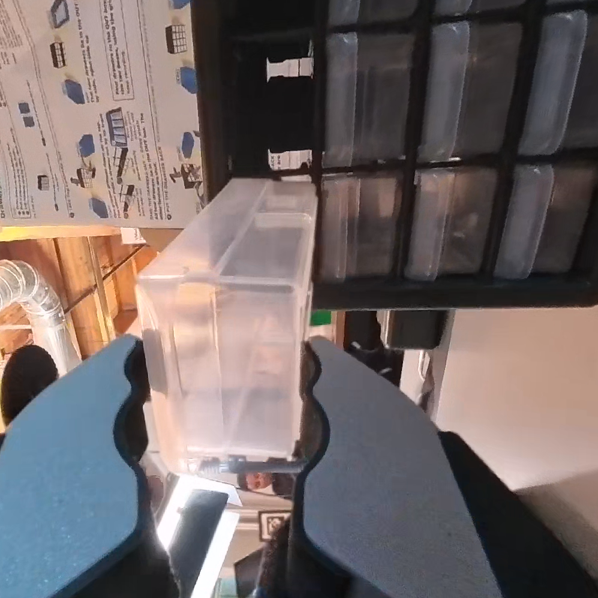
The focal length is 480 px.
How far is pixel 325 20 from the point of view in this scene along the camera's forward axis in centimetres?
25.3

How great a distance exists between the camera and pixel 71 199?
0.63m

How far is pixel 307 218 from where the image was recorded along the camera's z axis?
18.9 centimetres

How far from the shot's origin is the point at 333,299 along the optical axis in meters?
0.29

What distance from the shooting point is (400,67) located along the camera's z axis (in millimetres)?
265

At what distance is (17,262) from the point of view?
3032 mm

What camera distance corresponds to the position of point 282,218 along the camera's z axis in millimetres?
184

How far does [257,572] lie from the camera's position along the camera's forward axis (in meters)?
2.60

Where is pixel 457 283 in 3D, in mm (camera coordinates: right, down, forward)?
(85, -4, 292)

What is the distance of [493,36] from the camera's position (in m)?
0.26
